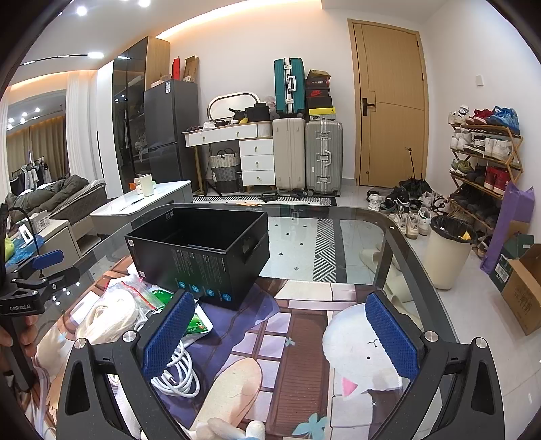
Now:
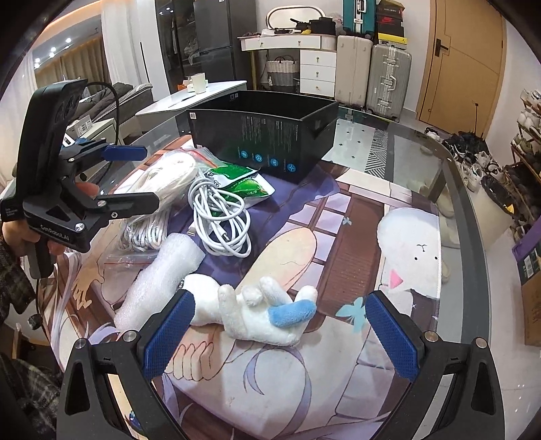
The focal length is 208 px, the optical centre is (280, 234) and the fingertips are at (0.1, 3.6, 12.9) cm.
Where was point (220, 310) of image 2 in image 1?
out of view
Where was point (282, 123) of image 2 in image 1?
[208, 257]
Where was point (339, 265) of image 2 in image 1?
[287, 389]
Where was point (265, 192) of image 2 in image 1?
[204, 327]
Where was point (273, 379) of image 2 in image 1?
out of view
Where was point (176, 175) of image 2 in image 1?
[119, 317]
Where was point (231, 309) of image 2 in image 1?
out of view
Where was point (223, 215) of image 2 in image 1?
[167, 362]
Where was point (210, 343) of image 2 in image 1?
out of view
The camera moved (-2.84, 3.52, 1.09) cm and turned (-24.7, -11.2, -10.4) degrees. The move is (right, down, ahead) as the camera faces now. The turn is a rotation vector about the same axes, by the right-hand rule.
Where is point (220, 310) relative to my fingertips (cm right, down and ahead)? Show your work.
Same point in image 1: out of view, so can't triangulate
Depth ≈ 11.3 cm
Right of the camera ≈ -3.5 cm
Down from the camera ≈ 4.5 cm
Offset = (right, down, depth) − fingertips = (-3.5, 4.5, 11.3) − (0.1, 3.6, 12.9) = (-3.6, 0.9, -1.6) cm
Between the fingers? maybe
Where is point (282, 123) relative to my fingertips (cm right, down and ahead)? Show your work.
Same point in image 1: (208, 257)
Lens distortion: too large to triangulate
Depth ≈ 17.9 cm
Right of the camera ≈ 0.2 cm
Down from the camera ≈ -10.6 cm
Offset = (right, down, depth) − fingertips = (0.2, -10.6, 17.9) − (0.1, 3.6, 12.9) = (0.1, -14.2, 5.0) cm
Between the fingers? no
